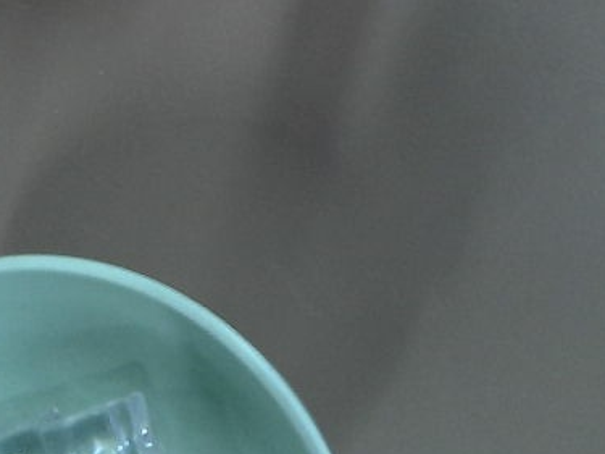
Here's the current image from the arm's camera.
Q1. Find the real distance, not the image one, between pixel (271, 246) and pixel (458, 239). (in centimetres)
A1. 5.9 centimetres

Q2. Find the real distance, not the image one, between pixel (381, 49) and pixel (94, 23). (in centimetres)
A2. 9.6 centimetres

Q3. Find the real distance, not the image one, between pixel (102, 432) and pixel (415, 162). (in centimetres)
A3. 12.1 centimetres

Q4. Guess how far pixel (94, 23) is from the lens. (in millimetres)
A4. 243 millimetres

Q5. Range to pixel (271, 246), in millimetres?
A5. 241 millimetres

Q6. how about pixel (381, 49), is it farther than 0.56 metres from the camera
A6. no

